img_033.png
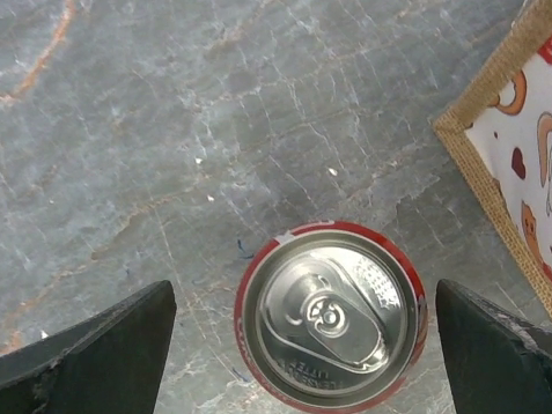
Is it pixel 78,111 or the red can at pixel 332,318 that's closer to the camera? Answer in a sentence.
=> The red can at pixel 332,318 is closer to the camera.
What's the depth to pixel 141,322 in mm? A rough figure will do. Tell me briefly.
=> Somewhere near 121 millimetres.
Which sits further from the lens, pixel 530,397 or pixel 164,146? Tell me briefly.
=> Probably pixel 164,146.
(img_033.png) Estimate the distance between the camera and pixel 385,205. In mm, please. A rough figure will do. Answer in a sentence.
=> I'd estimate 253 millimetres.
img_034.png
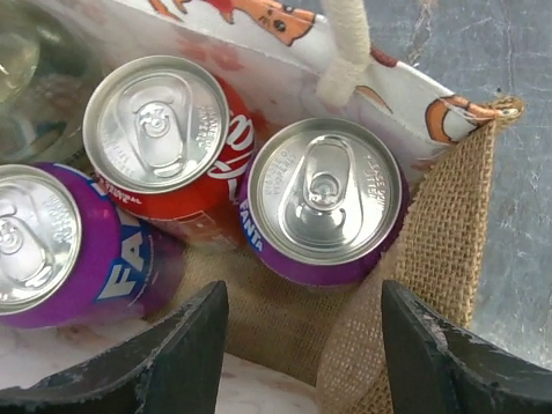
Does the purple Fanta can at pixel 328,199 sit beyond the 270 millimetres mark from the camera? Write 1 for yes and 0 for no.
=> 0
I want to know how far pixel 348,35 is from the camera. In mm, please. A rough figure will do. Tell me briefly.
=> Around 124 millimetres.
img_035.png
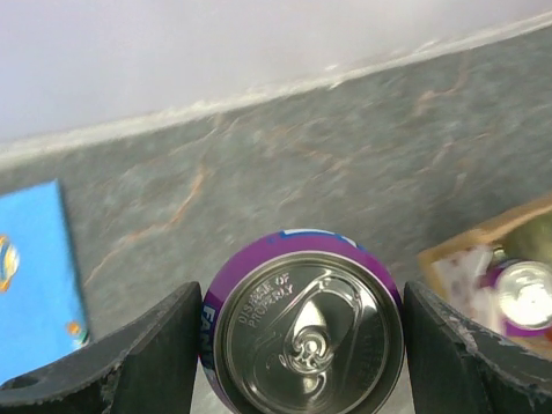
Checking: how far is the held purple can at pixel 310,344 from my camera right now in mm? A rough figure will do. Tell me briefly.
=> 123 millimetres.
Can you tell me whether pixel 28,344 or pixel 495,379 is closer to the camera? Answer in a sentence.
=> Pixel 495,379 is closer.
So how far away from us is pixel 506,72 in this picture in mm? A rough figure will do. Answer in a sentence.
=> Pixel 506,72 sits about 521 millimetres away.
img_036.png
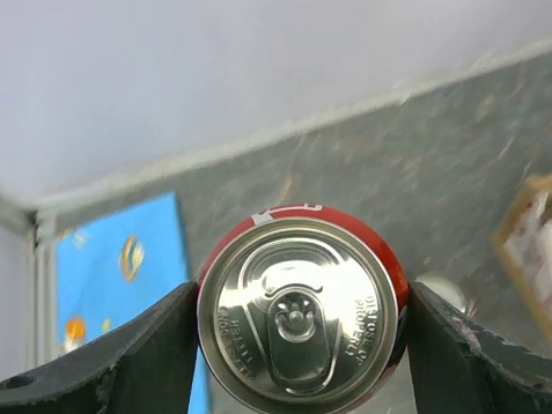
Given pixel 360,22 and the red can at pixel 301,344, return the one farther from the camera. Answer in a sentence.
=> Pixel 360,22 is the more distant one.
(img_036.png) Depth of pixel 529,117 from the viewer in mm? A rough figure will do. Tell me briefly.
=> 544 millimetres, roughly.
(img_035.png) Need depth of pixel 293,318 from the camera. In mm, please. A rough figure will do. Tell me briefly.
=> Estimated at 123 millimetres.
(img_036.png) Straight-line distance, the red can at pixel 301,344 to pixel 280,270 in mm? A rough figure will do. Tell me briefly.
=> Roughly 20 millimetres.
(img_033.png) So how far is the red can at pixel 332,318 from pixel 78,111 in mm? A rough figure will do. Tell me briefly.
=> Roughly 228 millimetres in a straight line.
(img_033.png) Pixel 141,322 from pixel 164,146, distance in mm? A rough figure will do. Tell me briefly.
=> Straight line: 173 millimetres.
